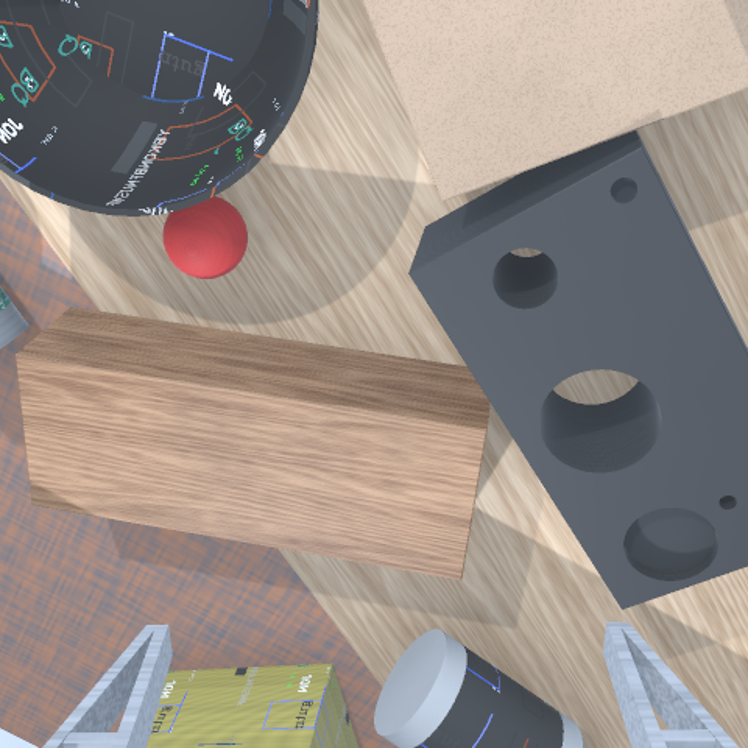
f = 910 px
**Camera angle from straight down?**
29°

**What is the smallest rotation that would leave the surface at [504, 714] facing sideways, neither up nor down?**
24°

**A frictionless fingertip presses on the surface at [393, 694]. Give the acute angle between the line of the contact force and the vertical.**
90°

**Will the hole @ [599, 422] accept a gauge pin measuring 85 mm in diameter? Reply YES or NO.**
NO

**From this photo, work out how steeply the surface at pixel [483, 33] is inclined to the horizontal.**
0°

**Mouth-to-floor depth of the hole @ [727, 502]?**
8 mm

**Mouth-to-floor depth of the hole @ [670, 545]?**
8 mm

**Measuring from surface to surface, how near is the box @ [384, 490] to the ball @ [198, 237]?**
37 mm

